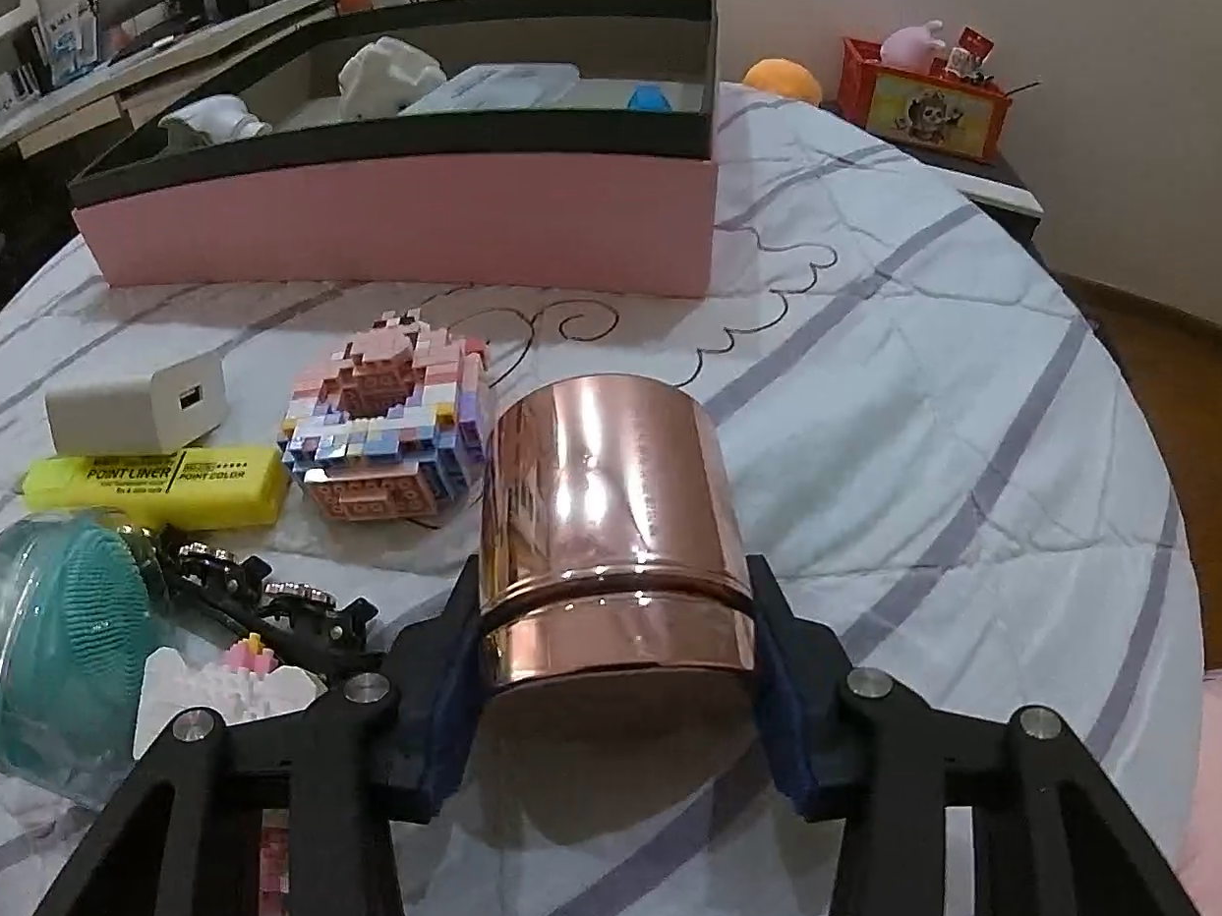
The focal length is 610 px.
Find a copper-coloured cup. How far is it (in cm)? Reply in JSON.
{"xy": [611, 535], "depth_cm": 8.9}
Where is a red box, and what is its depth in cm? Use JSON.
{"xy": [938, 113], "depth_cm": 92.0}
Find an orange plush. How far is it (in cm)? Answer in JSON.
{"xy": [780, 78], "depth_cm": 89.7}
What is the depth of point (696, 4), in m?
0.290
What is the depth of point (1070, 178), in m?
1.101
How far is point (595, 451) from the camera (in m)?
0.100
